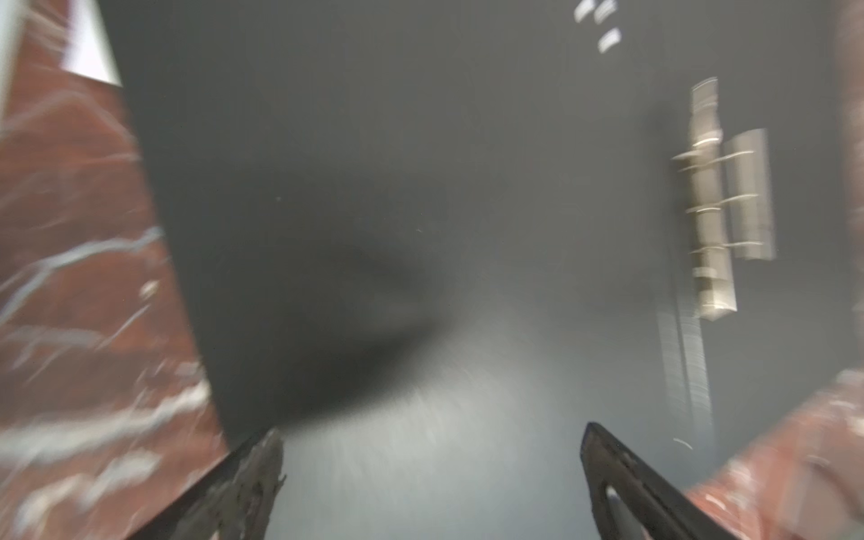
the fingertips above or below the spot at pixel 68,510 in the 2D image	above
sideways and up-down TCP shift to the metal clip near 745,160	23.0cm to the right, then 5.5cm up
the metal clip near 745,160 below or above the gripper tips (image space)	above
